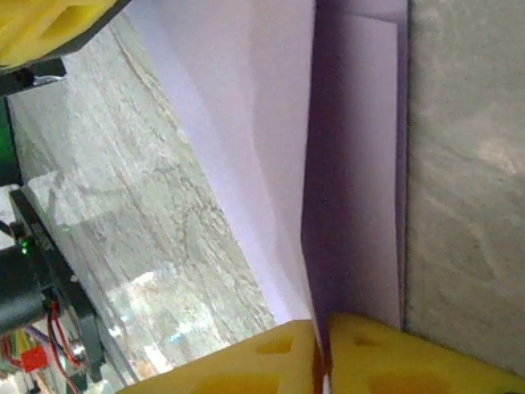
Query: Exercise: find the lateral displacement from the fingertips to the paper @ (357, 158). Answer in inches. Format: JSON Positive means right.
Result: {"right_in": 0.2}
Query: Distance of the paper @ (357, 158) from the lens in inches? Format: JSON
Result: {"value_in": 3.0}
